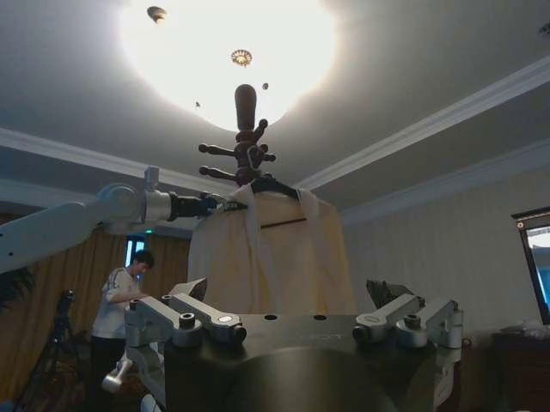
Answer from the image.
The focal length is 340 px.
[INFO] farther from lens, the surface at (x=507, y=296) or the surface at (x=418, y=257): the surface at (x=418, y=257)
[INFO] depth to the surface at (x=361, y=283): 435 centimeters
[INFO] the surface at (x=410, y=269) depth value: 383 centimeters
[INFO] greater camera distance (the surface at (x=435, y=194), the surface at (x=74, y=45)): the surface at (x=435, y=194)
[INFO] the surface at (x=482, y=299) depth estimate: 316 centimeters
